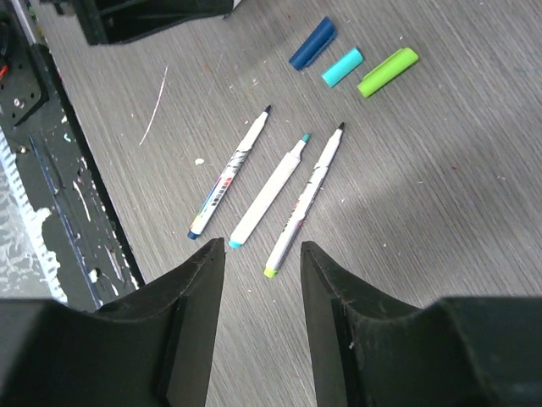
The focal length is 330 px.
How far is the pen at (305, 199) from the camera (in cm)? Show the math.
Real span ≈ 13.4 cm
Endpoints: (267, 276), (343, 124)
Apparent span = √((343 − 267)² + (276 − 124)²) = 170 px
Distance = focal length × real span / apparent span = 330 × 13.4 / 170 = 26.0 cm
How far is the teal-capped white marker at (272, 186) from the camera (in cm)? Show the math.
Real span ≈ 11.1 cm
Endpoints: (232, 246), (308, 135)
Apparent span = √((308 − 232)² + (246 − 135)²) = 135 px
Distance = focal length × real span / apparent span = 330 × 11.1 / 135 = 27.1 cm
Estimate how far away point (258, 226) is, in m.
0.283
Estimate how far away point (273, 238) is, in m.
0.278
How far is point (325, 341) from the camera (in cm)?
8.5
